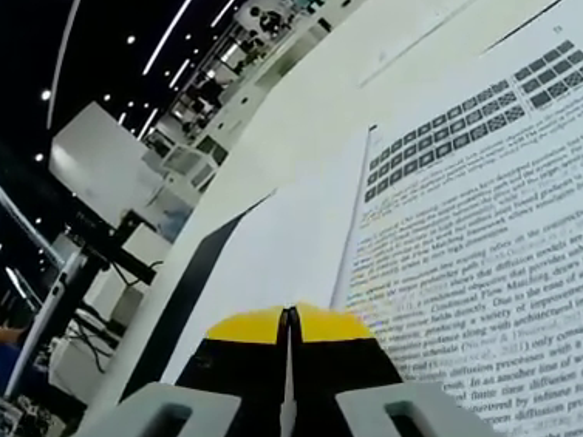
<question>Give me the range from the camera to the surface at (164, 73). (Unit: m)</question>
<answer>Approximately 4.939 m.</answer>
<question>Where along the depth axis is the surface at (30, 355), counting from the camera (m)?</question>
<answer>Approximately 0.322 m.</answer>
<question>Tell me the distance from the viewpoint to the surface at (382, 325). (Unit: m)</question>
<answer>Approximately 0.114 m.</answer>
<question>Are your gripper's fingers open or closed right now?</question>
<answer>They look closed.</answer>
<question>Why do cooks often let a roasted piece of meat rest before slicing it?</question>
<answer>Resting helps the meat hold on to its juices when it is cut.</answer>
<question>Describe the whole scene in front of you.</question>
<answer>My gripper is over a pale tabletop, where a page of dense text with a grid of small dark images lies on the right beside a blank white area. The view is tilted, and in the background there is a large indoor room with a dark ceiling, bright strip lights, and various equipment.</answer>
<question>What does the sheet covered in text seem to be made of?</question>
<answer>Paper.</answer>
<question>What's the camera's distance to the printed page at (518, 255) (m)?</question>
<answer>Approximately 0.083 m.</answer>
